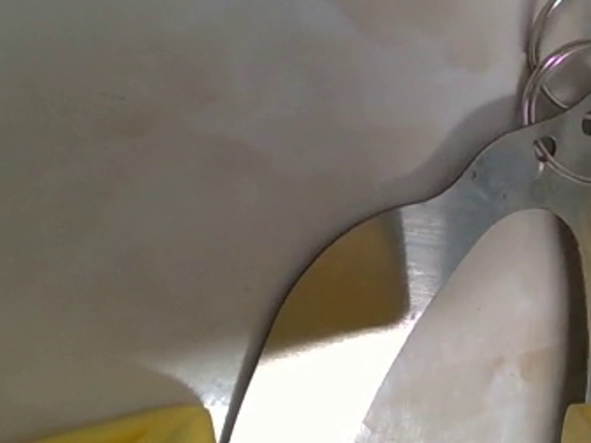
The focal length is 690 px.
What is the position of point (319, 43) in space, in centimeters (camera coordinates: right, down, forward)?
(0.3, -2.3, 8.8)

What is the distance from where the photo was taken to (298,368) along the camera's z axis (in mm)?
101

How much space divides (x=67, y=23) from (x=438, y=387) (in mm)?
79

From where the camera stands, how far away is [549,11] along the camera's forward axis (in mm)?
104

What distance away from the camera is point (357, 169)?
9.6 centimetres

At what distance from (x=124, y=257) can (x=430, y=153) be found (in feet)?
0.148

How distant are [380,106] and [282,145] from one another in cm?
1.6

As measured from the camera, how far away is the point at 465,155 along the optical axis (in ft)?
0.341

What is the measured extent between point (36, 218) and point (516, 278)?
77 mm

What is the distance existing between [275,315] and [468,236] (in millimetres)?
34

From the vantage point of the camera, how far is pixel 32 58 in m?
0.074

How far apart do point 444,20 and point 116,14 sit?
0.045 m

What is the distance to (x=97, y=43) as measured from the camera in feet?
0.251

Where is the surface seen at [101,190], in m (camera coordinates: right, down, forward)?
(-0.022, -0.004, 0.081)

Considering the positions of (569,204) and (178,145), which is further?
(569,204)

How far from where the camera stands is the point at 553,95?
10.9 cm

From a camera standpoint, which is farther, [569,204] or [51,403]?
[569,204]

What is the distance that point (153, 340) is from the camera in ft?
0.294

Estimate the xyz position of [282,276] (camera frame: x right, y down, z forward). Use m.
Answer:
(-0.002, 0.007, 0.095)

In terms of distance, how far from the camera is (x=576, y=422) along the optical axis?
8.4 cm
